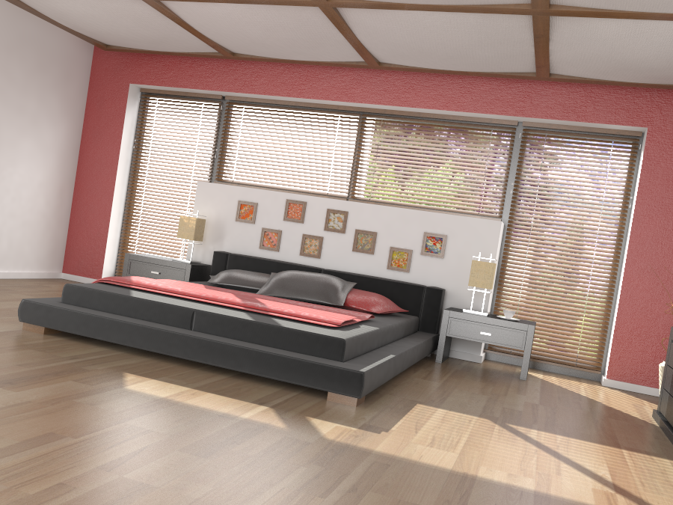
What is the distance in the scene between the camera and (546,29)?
4260mm

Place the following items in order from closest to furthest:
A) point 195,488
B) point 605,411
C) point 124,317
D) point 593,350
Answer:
point 195,488
point 124,317
point 605,411
point 593,350

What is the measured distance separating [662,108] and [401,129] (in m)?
2.18

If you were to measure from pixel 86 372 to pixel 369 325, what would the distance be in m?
1.83

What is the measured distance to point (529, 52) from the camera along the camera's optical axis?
4760mm

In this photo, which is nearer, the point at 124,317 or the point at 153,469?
the point at 153,469

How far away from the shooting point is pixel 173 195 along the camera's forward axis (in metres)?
6.90

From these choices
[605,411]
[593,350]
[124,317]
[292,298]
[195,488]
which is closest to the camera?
[195,488]

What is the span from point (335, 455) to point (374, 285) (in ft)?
10.4

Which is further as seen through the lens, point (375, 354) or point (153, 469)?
point (375, 354)

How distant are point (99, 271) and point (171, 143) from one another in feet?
5.01

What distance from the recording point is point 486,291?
5431mm

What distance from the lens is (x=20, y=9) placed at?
601cm

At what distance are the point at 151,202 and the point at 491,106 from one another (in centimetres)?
353

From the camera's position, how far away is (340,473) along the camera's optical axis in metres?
2.35

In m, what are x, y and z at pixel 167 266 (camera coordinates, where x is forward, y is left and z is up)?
(5.99, 1.53, -0.13)

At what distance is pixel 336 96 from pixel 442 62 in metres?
1.23

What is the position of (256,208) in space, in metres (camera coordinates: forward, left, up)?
(6.22, 0.75, 0.41)

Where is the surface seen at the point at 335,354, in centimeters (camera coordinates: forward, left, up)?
(353, 1, -54)

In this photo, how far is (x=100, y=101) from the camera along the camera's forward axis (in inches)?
273

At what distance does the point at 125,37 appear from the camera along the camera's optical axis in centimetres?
588

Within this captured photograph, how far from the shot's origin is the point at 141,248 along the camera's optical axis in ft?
22.6
